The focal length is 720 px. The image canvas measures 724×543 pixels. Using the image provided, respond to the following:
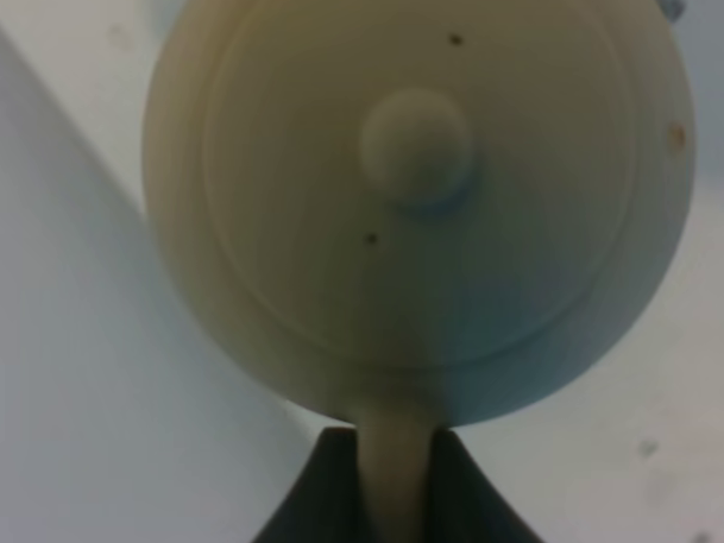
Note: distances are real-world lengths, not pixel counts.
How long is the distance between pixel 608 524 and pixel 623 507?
0.020 meters

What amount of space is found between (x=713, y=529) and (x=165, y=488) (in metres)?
0.275

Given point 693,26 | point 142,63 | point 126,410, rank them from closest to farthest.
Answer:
point 693,26, point 142,63, point 126,410

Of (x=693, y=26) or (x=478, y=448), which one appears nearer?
(x=693, y=26)

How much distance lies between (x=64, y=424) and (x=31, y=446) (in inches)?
0.70

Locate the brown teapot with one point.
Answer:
(421, 187)

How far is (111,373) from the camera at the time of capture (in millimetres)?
386

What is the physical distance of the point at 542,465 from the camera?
34.8cm

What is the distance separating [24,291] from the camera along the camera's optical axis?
0.361 metres

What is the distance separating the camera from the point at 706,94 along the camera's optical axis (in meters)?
0.195

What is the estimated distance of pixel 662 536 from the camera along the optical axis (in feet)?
1.106

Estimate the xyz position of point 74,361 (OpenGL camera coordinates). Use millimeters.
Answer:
(-148, -46, -374)

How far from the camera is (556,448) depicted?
1.098ft

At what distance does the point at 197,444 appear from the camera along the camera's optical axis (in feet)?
1.364

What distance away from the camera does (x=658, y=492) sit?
1.045ft

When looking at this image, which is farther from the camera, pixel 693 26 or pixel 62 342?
pixel 62 342

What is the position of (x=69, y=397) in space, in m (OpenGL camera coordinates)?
(-0.149, -0.064, -0.372)

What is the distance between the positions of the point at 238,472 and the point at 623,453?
222mm
